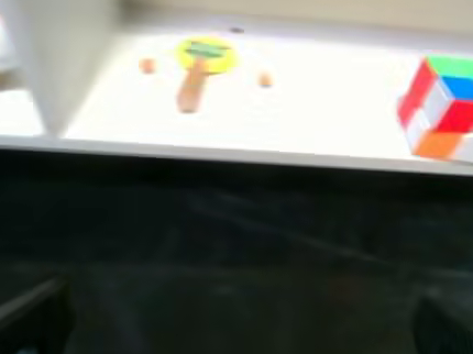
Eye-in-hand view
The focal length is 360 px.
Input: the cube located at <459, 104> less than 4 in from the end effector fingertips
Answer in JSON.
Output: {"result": false}
